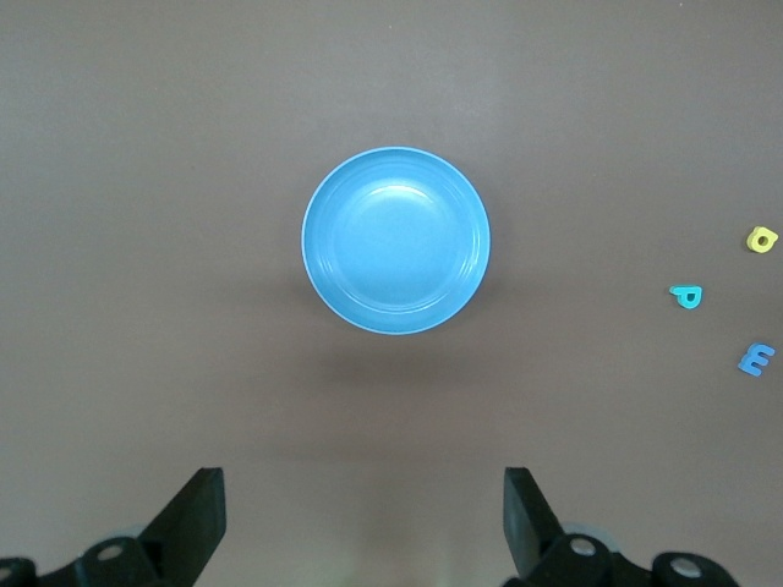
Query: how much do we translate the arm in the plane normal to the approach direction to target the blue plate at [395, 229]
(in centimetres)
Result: Jog 1.0 cm to the right and 10.6 cm up.
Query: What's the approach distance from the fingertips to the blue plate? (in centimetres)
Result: 36.1 cm forward.
